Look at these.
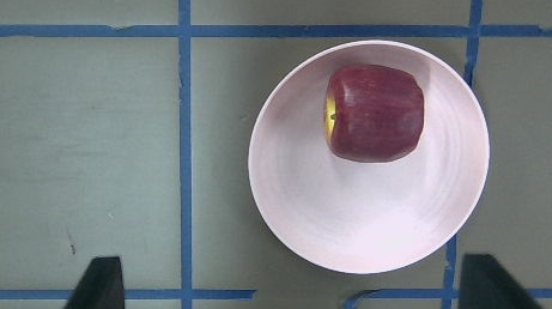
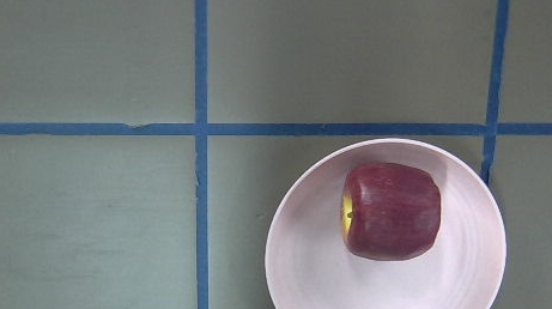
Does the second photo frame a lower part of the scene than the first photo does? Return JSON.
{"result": "no"}
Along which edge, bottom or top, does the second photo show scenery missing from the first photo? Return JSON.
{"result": "top"}
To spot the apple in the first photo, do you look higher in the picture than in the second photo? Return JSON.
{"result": "yes"}
